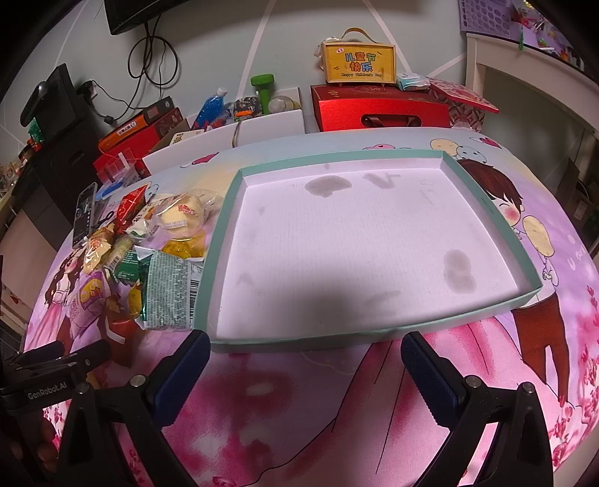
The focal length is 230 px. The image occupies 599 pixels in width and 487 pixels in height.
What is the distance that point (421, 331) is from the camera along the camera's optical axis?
0.490 ft

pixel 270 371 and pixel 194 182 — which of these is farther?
pixel 194 182

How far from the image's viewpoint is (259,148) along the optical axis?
0.39 metres

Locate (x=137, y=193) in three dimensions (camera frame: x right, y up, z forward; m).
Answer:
(-0.273, 0.117, 0.295)

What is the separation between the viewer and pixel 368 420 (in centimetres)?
12.4

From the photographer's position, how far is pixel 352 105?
1.362 ft

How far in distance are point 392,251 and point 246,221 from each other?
16.2cm

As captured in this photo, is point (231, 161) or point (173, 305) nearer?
point (173, 305)

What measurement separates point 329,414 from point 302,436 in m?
0.03

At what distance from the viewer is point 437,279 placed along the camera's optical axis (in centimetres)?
17.6

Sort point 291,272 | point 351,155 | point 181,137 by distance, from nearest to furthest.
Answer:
1. point 291,272
2. point 351,155
3. point 181,137

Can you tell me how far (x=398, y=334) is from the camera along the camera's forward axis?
15.2cm

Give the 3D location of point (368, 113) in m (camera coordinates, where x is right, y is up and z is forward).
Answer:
(0.146, 0.338, 0.423)

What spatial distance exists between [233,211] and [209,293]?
11.5 centimetres

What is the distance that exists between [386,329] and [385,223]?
0.12 m

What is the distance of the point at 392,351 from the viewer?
0.15 meters

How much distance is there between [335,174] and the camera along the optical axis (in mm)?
290
